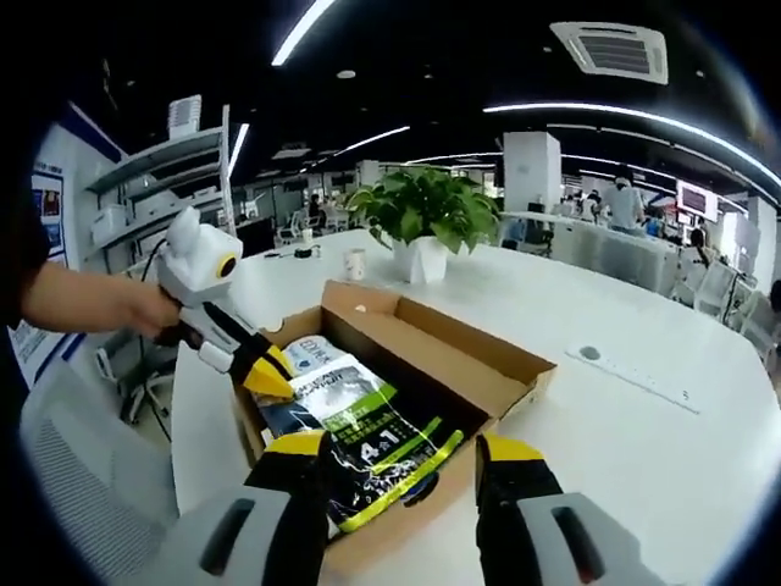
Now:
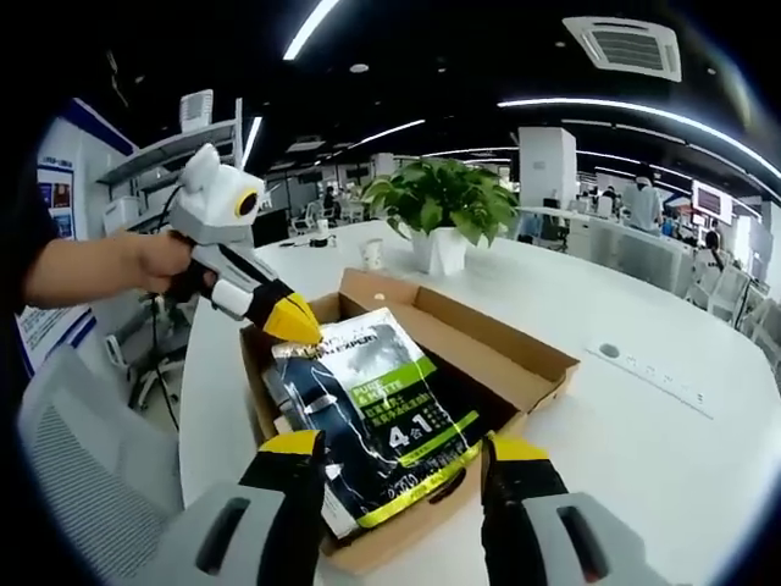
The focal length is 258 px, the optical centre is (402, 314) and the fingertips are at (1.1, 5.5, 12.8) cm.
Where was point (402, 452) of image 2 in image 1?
[373, 462]
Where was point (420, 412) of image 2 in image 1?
[387, 427]
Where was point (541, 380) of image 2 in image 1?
[516, 384]
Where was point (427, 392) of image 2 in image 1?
[392, 411]
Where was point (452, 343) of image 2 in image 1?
[428, 353]
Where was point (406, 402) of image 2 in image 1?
[374, 422]
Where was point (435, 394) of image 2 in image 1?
[399, 412]
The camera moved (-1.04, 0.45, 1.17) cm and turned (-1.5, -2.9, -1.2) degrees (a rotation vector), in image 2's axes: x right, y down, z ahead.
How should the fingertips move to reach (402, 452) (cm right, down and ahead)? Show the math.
Match in image 1: (373, 462)
Lens distortion: too large to triangulate
Depth by eye ≈ 14.9 cm
Right of the camera ≈ 0.0 cm
Down from the camera ≈ 8.9 cm
Offset = (right, down, depth) - fingertips = (0.0, 8.9, 14.9) - (1.1, 5.5, 12.8) = (-1.1, 3.4, 2.1) cm
Between the fingers? no
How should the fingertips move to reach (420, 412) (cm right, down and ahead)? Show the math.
Match in image 1: (387, 427)
Lens distortion: too large to triangulate
Depth by eye ≈ 17.4 cm
Right of the camera ≈ 1.3 cm
Down from the camera ≈ 6.9 cm
Offset = (right, down, depth) - fingertips = (1.3, 6.9, 17.4) - (1.1, 5.5, 12.8) = (0.2, 1.4, 4.6) cm
Between the fingers? no
